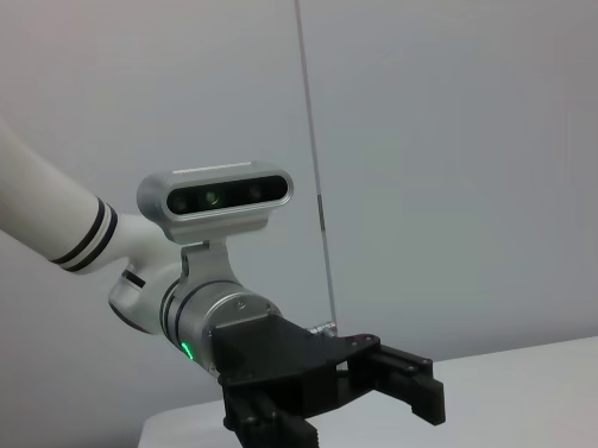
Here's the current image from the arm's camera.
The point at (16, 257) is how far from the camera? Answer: 32.7 in from the camera.
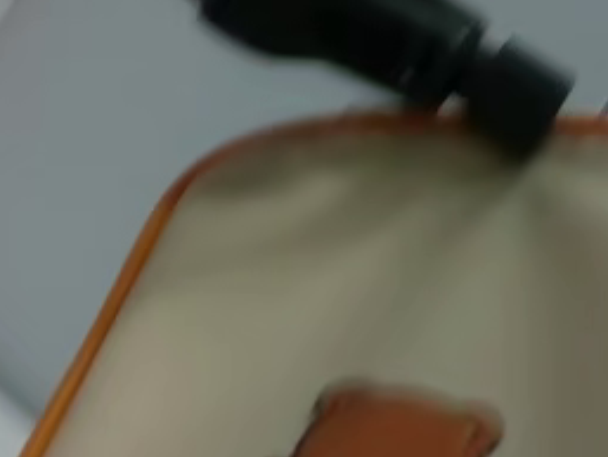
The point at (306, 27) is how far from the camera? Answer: 12.6 in from the camera.
